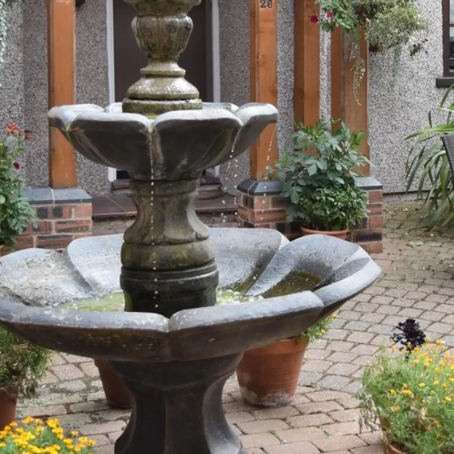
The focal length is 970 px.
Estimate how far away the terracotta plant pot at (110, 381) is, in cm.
441.0
